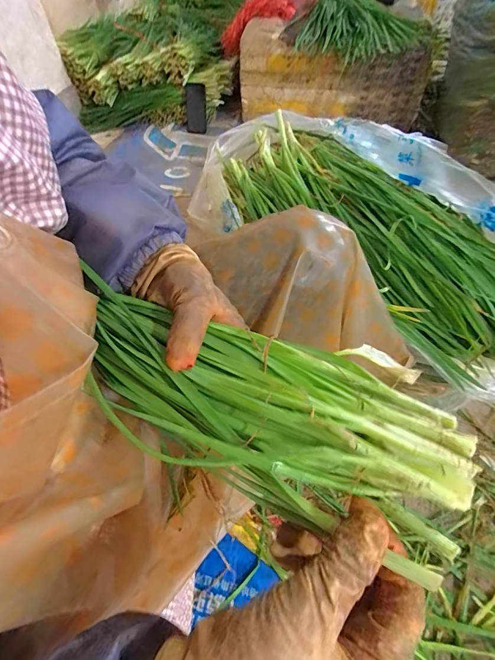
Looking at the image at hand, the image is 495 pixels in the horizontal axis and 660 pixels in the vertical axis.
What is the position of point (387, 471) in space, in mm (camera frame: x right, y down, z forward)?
(70, 71, 174)

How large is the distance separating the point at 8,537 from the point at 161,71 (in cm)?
139.4

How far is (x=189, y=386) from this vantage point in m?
0.23

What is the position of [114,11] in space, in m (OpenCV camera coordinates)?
(-0.526, -1.258, 1.367)

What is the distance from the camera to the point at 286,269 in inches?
12.00

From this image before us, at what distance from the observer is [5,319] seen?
0.562 ft

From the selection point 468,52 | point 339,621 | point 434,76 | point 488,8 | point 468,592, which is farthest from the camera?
point 434,76

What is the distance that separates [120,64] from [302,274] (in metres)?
1.25

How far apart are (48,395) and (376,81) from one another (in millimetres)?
1370

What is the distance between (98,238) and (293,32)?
3.754 feet

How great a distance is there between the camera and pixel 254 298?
12.62 inches

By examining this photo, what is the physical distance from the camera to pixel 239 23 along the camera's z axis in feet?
3.79

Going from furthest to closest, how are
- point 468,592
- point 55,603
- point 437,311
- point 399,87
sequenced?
point 399,87 → point 468,592 → point 437,311 → point 55,603

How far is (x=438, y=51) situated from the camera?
1.10m

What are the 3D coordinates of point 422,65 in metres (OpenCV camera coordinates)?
(0.521, -0.791, 1.035)

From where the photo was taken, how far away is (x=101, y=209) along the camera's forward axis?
0.29 meters

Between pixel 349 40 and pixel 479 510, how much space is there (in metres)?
1.15

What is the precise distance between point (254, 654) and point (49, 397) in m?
0.14

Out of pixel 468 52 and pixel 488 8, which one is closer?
pixel 488 8

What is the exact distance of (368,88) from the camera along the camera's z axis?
108.3cm

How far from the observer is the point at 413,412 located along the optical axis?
195mm

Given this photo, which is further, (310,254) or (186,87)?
(186,87)

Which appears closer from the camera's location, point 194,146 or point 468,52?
point 468,52
